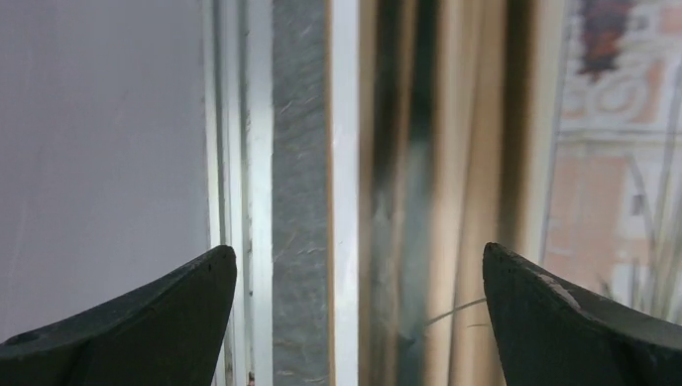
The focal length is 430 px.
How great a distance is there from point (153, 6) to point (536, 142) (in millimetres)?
260

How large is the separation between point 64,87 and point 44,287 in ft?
0.36

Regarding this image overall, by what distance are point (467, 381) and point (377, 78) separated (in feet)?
0.68

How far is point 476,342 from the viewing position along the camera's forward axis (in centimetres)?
27.5

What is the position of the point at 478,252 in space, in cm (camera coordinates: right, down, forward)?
(8.6, 3.7, 26.2)

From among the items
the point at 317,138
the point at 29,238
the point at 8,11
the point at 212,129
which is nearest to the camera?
the point at 8,11

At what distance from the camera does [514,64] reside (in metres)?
0.23

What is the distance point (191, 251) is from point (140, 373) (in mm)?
294

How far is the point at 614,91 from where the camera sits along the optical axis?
0.726 ft

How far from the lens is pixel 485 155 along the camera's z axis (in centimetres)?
24.9

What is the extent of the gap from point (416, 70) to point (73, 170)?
0.674 ft

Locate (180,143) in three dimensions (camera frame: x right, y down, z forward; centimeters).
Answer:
(-12.4, -3.8, 33.9)

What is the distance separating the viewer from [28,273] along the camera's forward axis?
0.756 ft

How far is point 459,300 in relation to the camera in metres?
0.27

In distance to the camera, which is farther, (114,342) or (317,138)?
(317,138)

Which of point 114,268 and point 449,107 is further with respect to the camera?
point 114,268

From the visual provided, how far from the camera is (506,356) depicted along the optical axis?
121 millimetres

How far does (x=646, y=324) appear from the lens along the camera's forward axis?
0.247 feet

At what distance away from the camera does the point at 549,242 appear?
0.25m

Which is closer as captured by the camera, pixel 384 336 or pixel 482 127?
pixel 482 127

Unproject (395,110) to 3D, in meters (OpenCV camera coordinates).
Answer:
(0.033, -0.050, 0.259)

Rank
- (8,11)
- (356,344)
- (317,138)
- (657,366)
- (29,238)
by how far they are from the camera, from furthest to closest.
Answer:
(356,344) > (317,138) > (29,238) > (8,11) > (657,366)

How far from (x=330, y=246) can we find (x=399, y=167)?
0.241 ft
